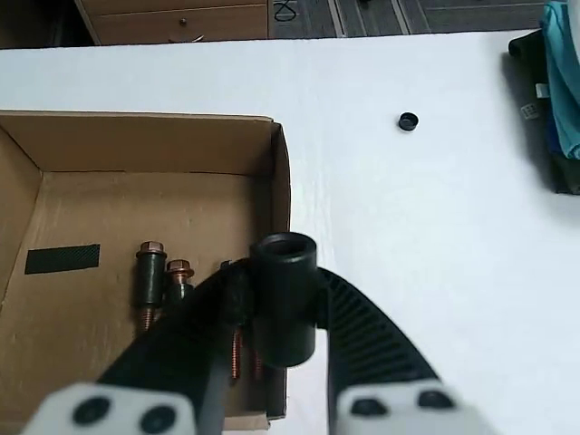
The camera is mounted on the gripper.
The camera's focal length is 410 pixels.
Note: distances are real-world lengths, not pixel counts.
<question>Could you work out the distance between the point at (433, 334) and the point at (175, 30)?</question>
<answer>0.989 meters</answer>
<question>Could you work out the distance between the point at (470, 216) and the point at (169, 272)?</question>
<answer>0.223 meters</answer>
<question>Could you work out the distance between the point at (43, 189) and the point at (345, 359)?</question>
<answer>0.297 meters</answer>
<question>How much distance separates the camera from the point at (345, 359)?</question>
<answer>0.092 meters</answer>
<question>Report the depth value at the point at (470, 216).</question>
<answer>0.312 meters</answer>
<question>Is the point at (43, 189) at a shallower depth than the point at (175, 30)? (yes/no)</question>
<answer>Yes</answer>
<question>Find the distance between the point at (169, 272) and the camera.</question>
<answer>0.266 meters</answer>
